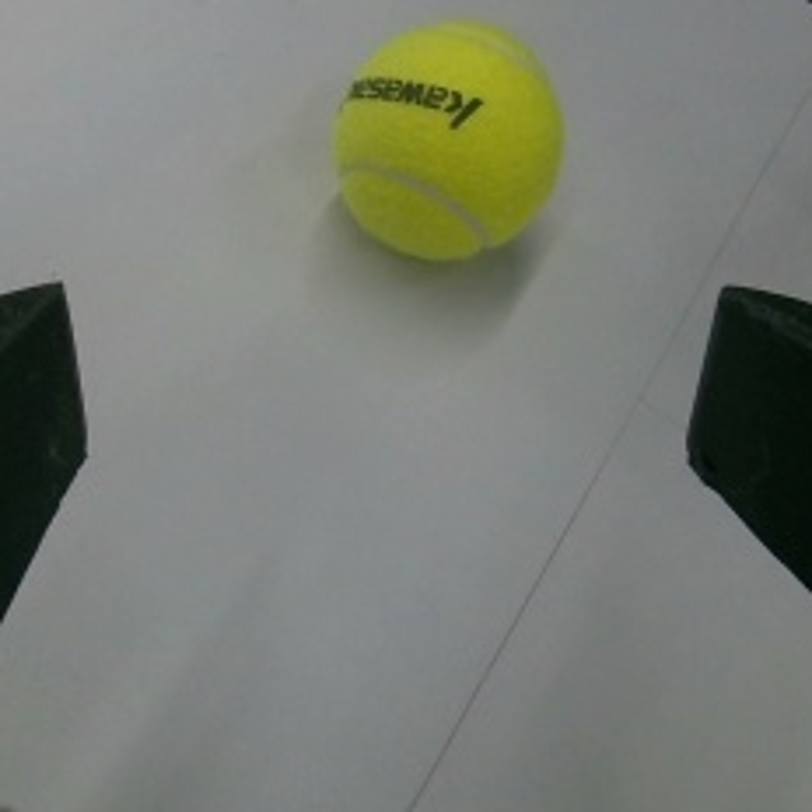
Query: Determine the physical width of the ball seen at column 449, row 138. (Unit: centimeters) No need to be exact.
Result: My estimate is 6 centimeters.
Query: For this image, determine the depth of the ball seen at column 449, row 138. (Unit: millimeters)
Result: It's 195 millimeters away.
